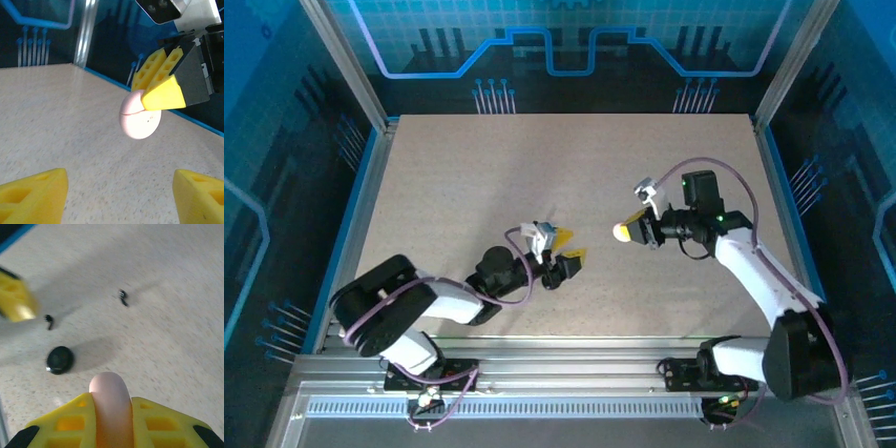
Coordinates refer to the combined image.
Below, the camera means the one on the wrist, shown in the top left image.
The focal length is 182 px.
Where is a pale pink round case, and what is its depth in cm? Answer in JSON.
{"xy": [140, 119], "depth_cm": 17.6}
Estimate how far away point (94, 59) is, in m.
0.809
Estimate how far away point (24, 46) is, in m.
0.595
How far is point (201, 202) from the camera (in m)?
0.061
